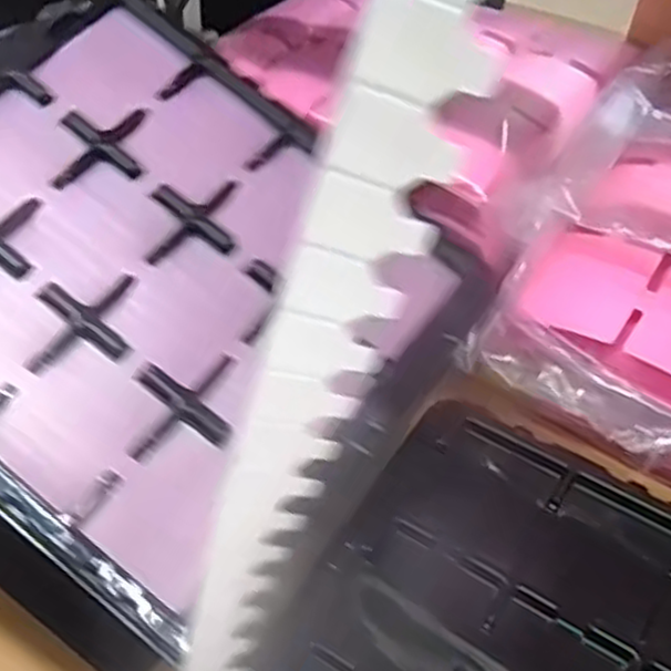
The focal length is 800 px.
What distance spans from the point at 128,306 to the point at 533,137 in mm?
335

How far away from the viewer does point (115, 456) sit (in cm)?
44.8

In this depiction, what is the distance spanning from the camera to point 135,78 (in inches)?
22.01

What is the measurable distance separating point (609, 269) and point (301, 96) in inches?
10.51

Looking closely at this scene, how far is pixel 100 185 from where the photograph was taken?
524mm

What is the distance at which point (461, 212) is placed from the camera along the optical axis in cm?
62.8

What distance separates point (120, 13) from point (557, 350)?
0.387m

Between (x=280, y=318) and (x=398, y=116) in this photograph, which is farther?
(x=280, y=318)

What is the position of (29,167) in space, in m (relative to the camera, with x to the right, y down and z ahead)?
(-0.200, -0.108, 0.512)

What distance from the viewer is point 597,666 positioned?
481 millimetres

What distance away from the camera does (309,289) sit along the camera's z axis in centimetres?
20.8

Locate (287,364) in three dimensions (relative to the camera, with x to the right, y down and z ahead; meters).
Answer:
(-0.014, 0.009, 0.224)

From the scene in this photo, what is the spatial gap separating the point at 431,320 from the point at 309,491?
295 mm

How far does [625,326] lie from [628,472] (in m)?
0.100

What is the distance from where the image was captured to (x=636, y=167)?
26.72 inches

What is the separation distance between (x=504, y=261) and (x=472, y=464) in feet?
0.497

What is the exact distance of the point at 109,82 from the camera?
0.552 meters

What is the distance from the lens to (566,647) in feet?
1.603

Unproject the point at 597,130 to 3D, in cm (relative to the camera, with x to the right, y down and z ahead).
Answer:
(18.8, -14.8, 64.3)
